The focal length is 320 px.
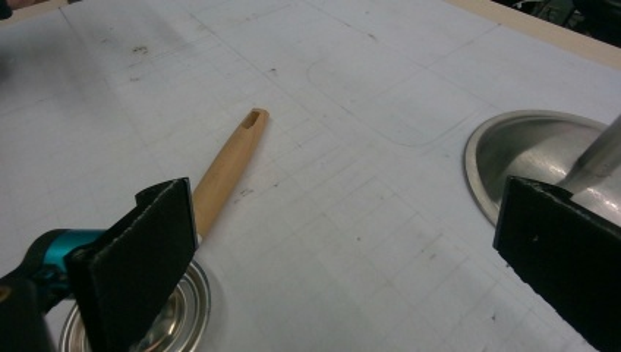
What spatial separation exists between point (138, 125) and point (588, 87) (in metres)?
0.393

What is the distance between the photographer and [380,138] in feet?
0.822

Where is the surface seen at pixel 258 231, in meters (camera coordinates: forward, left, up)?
(0.203, 0.033, -0.035)

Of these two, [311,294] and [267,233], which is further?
[267,233]

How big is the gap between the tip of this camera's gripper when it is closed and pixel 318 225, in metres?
0.095

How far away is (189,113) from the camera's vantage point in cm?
27.7

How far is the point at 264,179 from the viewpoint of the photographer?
22.9 cm

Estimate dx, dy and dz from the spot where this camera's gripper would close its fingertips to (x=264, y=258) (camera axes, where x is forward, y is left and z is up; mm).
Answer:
(79, 36, -43)

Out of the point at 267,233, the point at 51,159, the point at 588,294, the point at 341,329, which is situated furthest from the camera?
the point at 51,159

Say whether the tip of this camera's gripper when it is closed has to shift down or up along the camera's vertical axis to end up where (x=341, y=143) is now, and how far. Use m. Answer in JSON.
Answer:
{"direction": "up", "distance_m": 0.032}

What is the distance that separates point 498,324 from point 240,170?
17.7 cm

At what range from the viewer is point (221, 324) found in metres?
0.169

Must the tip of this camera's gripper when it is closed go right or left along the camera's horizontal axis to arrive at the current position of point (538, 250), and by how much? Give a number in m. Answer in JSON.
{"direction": "right", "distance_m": 0.046}

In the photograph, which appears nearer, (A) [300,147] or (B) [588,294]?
(B) [588,294]

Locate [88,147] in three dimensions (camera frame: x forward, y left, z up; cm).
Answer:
(25.5, 17.8, 2.3)

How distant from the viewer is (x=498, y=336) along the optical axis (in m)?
0.160

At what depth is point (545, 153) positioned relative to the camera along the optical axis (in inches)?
8.85

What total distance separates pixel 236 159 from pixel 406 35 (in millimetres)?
244

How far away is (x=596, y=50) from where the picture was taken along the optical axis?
31.3 cm

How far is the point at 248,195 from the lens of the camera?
220 mm

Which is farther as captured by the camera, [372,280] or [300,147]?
[300,147]

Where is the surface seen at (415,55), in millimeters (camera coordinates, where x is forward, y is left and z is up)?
(322, -107, 122)

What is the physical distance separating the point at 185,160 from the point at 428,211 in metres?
0.180

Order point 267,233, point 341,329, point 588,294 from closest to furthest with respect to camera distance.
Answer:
point 588,294 < point 341,329 < point 267,233

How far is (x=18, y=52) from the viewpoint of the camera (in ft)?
1.142

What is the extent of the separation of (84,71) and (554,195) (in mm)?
396

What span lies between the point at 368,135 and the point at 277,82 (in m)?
0.107
